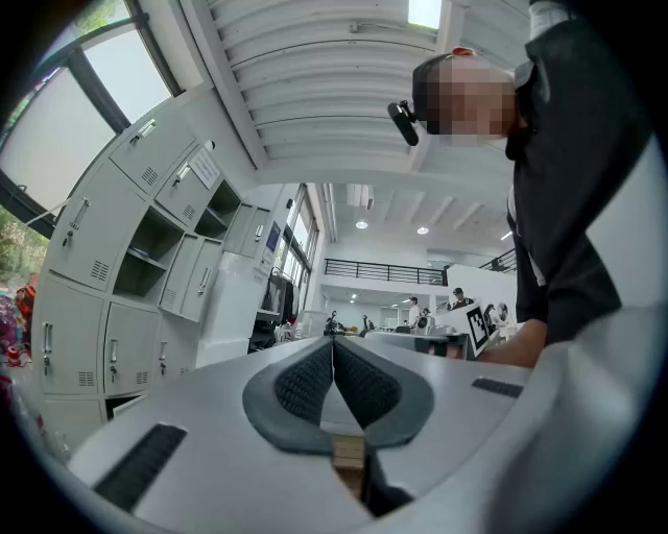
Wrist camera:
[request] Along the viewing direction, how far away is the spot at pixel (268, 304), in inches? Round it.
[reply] Depth: 98 in.
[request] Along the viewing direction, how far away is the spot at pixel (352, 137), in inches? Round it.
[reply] Depth: 57 in.
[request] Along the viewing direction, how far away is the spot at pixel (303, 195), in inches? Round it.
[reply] Depth: 175 in.
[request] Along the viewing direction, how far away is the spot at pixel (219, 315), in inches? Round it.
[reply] Depth: 36 in.
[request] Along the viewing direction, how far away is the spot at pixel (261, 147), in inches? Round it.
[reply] Depth: 64 in.
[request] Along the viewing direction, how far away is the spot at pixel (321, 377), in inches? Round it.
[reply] Depth: 4 in.
